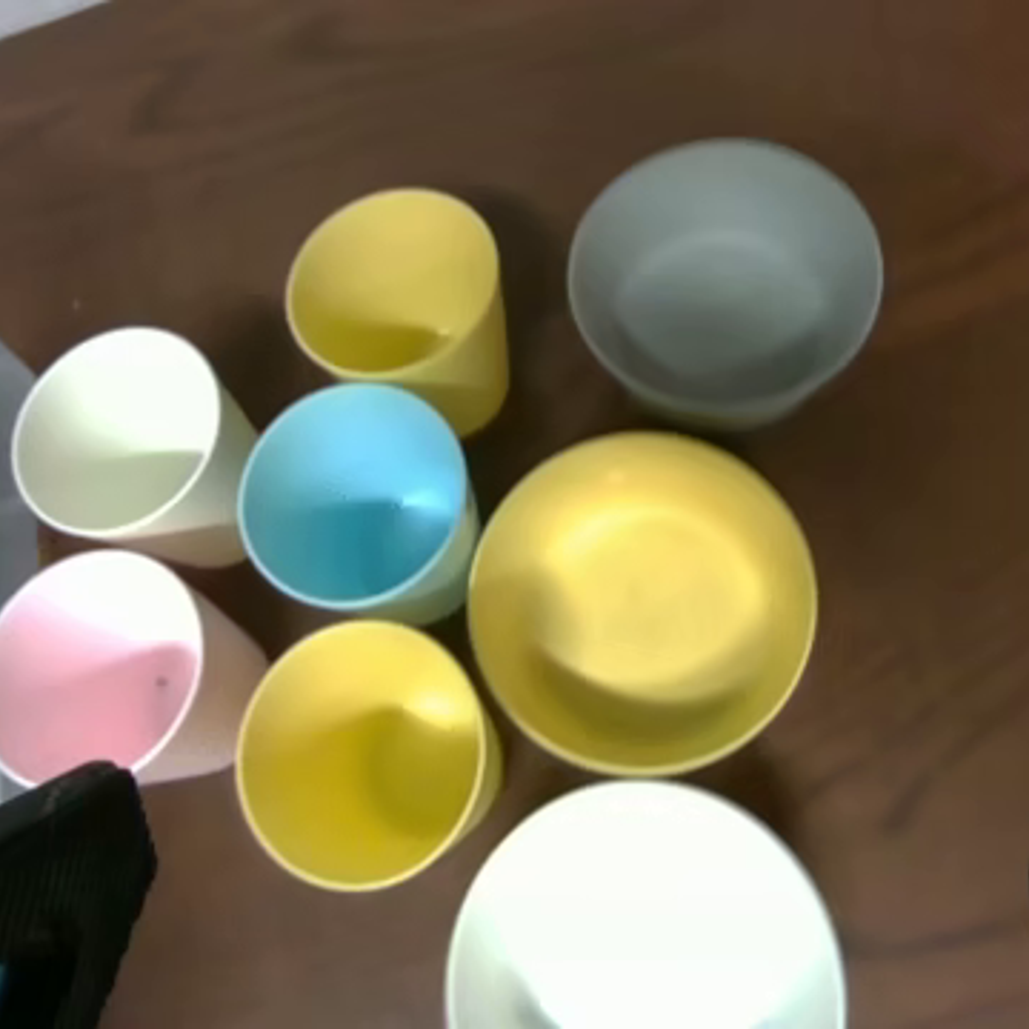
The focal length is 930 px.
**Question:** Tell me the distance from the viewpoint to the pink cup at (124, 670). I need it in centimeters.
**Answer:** 35.0 centimeters.

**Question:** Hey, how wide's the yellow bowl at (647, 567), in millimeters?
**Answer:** 120 millimeters.

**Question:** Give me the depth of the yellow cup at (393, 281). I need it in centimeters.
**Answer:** 37.0 centimeters.

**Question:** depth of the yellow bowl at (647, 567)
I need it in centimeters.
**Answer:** 36.6 centimeters.

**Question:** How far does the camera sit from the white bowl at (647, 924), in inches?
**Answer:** 12.7 inches.

